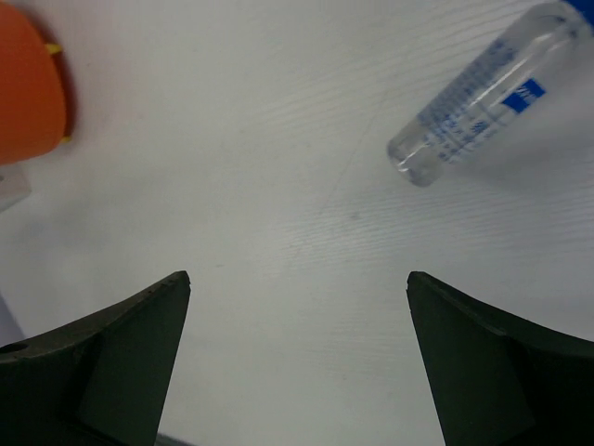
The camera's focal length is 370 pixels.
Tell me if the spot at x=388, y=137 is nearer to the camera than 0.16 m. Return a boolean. False
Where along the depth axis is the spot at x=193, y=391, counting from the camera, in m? 0.456
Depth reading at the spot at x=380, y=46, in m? 0.193
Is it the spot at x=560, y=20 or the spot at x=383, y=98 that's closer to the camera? spot at x=560, y=20
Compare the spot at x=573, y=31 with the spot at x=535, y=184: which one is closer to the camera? spot at x=573, y=31
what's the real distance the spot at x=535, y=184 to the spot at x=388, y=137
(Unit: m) 0.079
